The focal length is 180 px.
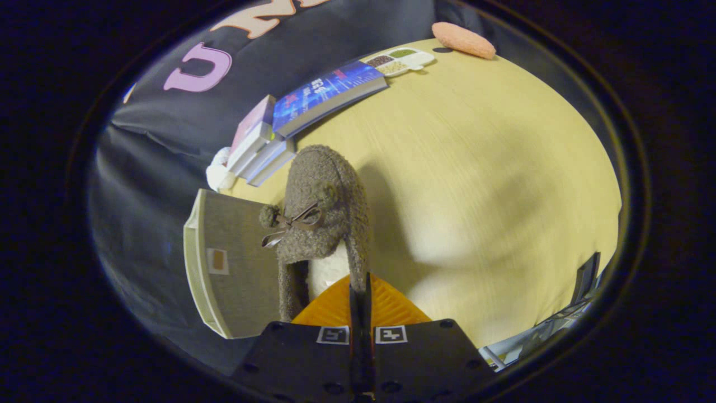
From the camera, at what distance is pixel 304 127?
333mm

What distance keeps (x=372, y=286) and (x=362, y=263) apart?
0.069 feet

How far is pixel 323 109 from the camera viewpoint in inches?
12.11

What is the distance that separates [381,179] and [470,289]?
206 mm

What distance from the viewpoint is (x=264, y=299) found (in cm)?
20.3

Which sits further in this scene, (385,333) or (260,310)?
(260,310)

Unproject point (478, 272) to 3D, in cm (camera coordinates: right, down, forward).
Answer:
(13.5, 8.5, 17.1)

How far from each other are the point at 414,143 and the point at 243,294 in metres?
0.336

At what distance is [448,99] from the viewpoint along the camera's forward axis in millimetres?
223

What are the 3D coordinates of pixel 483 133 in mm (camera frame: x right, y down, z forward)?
(164, -118, 190)

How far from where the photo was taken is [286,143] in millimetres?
350

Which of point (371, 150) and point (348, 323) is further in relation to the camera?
point (371, 150)

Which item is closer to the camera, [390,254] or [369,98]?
[390,254]

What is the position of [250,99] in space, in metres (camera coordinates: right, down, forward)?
(-0.463, -0.519, 0.516)

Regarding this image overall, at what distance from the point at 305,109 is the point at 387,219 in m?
0.292

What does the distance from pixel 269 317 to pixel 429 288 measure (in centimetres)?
22.3

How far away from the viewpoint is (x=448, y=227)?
0.201m

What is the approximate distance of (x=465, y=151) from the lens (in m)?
0.202

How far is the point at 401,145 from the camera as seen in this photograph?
25.1cm

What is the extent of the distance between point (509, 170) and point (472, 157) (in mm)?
55

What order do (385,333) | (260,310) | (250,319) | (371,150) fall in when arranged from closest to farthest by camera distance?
1. (385,333)
2. (250,319)
3. (260,310)
4. (371,150)

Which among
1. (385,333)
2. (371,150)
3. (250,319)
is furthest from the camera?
(371,150)

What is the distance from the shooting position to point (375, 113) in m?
0.288
